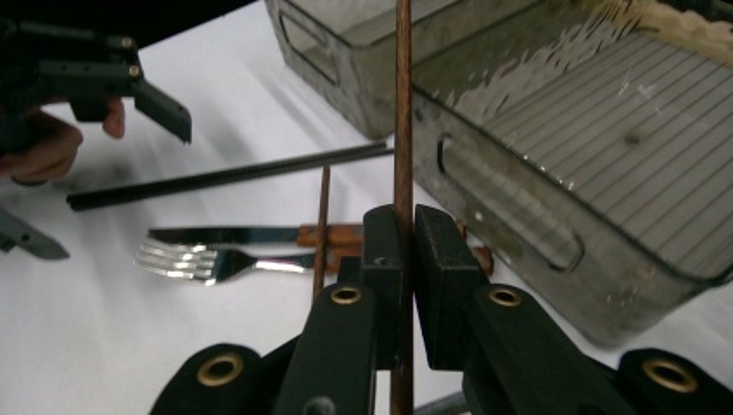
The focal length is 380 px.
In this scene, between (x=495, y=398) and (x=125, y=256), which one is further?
(x=125, y=256)

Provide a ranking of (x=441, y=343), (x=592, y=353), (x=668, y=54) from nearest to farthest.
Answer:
(x=441, y=343)
(x=592, y=353)
(x=668, y=54)

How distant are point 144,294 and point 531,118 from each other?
0.280m

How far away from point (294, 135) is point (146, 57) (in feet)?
0.759

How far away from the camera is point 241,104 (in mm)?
325

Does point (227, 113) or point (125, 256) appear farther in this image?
point (227, 113)

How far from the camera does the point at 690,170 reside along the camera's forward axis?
223mm

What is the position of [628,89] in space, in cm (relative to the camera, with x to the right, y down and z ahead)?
(19.1, -8.6, 27.2)

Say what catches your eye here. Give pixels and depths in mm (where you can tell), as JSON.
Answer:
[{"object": "smoky clear bin", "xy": [555, 173]}, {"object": "stick", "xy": [401, 104], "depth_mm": 125}]

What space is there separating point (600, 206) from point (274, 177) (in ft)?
0.686

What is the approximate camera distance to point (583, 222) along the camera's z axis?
13.6cm

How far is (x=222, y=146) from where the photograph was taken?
0.970ft

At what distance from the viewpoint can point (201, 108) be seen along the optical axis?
1.081ft

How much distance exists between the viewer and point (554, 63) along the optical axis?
27.6 centimetres

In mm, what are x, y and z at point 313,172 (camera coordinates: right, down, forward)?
(-37, -25, 265)

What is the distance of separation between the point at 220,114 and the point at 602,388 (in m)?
0.331

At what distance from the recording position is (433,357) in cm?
7.4

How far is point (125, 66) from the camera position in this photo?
22.4cm
